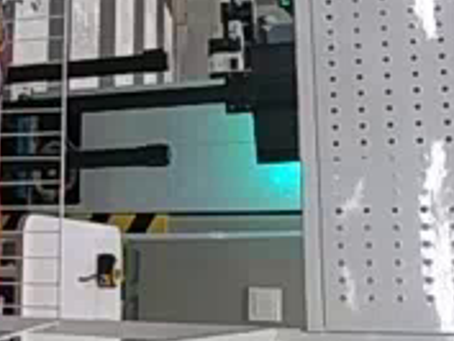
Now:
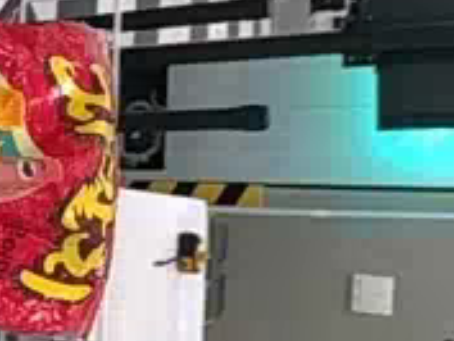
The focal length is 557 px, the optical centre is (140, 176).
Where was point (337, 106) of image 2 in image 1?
[224, 144]
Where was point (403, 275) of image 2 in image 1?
[288, 286]
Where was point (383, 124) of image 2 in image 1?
[261, 159]
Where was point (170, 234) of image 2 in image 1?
[90, 255]
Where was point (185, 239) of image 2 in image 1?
[103, 260]
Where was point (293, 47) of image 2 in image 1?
[186, 97]
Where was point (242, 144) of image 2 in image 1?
[148, 179]
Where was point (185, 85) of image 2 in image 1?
[96, 129]
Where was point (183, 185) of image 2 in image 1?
[98, 216]
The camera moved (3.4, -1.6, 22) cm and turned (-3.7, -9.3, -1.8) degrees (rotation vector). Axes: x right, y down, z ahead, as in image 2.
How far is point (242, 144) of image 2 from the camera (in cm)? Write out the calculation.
Same point in image 1: (148, 179)
Lens distortion: small
Corrected for the turn = (148, 179) rotated by (3.7, 9.3, 1.8) degrees = (240, 144)
Disparity in x = 240 - 242 = -2 px, too small to triangulate
Estimated depth ≈ 195.2 cm
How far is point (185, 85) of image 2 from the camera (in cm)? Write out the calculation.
Same point in image 1: (96, 129)
Lens distortion: small
Corrected for the turn = (96, 129) rotated by (3.7, 9.3, 1.8) degrees = (189, 92)
Disparity in y = 92 - 85 = 7 px, too small to triangulate
Estimated depth ≈ 204.7 cm
